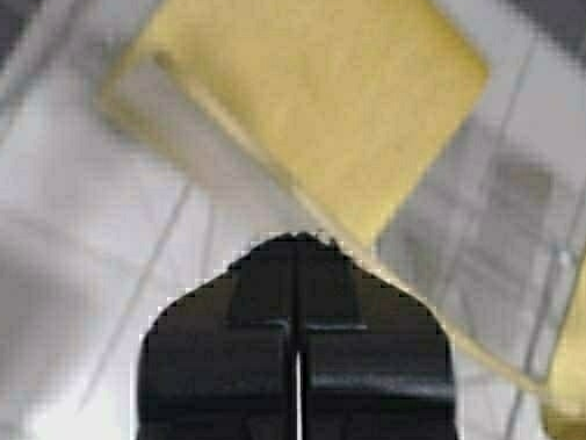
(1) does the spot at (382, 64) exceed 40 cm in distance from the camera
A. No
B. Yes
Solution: B
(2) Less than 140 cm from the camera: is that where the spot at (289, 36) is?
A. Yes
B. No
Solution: A
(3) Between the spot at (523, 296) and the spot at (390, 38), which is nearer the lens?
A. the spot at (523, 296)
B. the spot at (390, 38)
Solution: B
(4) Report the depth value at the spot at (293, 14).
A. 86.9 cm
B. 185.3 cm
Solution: A
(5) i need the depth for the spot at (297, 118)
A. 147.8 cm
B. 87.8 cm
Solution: B
